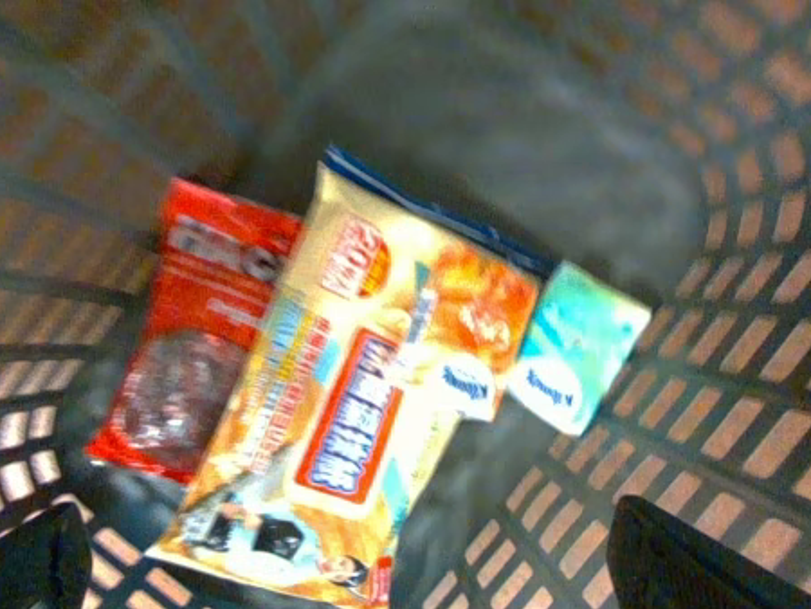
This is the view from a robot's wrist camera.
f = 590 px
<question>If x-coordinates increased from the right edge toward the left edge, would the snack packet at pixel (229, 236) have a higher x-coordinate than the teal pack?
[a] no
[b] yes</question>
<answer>b</answer>
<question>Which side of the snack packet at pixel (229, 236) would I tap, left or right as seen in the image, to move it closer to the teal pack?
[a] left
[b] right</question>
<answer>a</answer>
